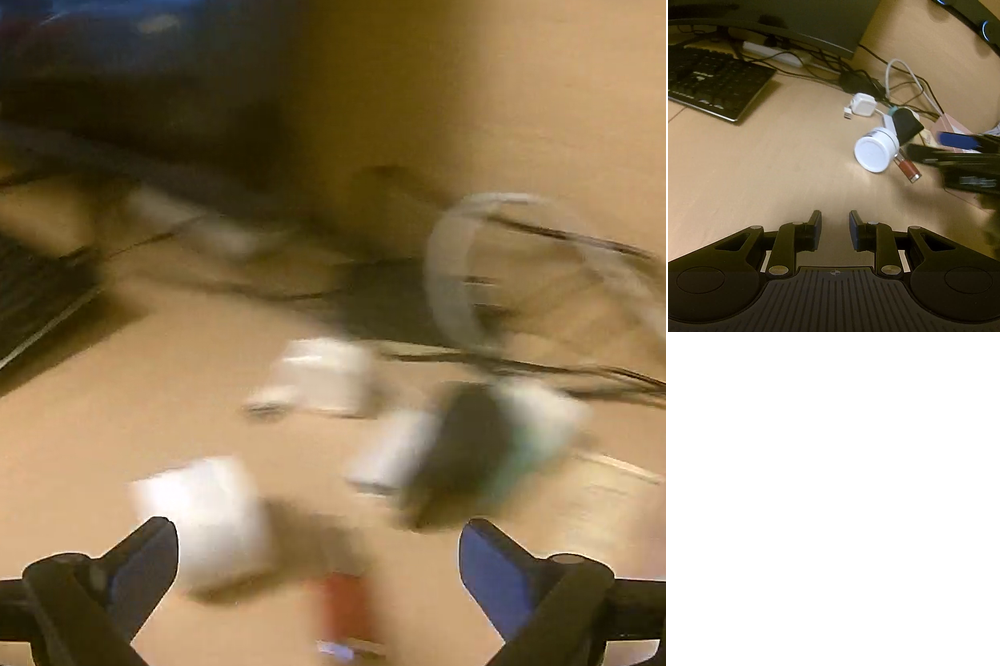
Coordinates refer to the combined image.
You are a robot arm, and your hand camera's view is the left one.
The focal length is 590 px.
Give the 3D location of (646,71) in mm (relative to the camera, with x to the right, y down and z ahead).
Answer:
(193, -165, 307)

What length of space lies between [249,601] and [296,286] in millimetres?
275

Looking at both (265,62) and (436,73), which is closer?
(265,62)

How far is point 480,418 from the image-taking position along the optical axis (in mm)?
290

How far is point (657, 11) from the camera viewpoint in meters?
0.28

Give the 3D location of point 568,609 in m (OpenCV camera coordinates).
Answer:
(0.034, 0.038, 0.073)

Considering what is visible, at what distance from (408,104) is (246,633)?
37.4 cm

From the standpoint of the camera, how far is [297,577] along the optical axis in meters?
0.26

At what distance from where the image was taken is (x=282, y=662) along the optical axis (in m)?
0.22

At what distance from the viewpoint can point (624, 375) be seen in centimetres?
38.9

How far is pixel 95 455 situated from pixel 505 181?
32.6 centimetres

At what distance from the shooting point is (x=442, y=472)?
278 millimetres

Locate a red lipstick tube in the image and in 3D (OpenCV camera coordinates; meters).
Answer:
[348, 615], at (0.007, 0.118, 0.231)

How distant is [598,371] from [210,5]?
0.36 meters

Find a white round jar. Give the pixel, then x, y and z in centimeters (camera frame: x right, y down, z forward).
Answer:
(214, 526), at (-4.8, 7.7, 22.8)

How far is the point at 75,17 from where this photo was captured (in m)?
0.41

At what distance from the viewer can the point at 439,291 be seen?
1.343ft

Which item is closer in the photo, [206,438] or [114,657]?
[114,657]

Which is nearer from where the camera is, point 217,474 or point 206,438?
point 217,474
